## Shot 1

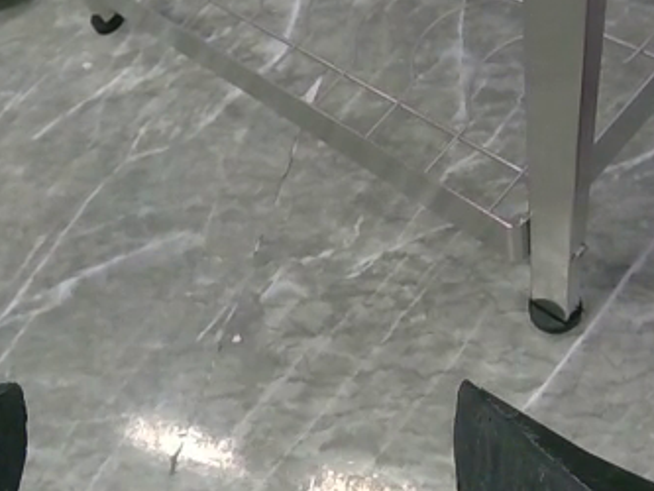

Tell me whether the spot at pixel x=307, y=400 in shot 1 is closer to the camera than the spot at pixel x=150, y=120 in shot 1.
Yes.
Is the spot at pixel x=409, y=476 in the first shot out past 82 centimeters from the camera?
No.
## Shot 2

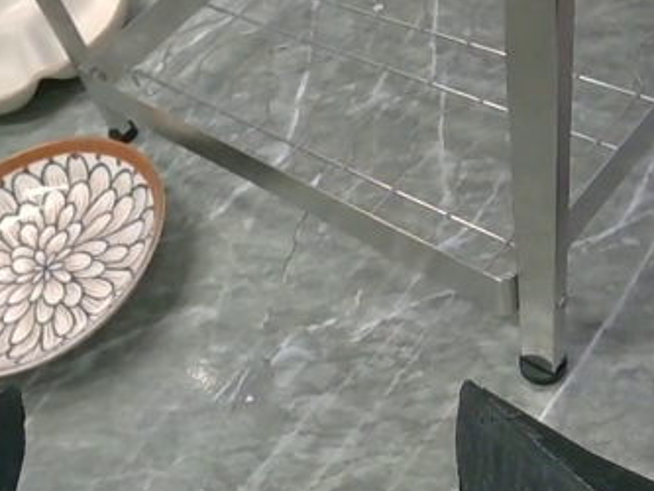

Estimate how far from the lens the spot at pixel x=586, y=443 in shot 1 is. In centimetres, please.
About 33.6 centimeters.
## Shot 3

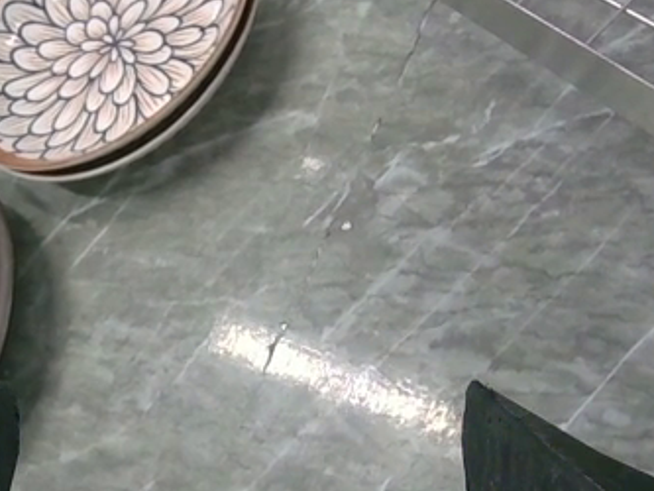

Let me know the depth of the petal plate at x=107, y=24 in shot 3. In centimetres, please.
About 48.3 centimeters.
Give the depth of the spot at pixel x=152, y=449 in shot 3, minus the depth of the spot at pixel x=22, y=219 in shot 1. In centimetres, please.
-12.1 centimeters.
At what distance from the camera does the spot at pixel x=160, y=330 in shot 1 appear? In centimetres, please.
About 42.0 centimeters.
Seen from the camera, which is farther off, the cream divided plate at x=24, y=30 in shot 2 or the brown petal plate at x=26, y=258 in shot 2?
The cream divided plate.
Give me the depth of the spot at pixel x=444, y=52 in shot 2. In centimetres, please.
About 58.8 centimeters.
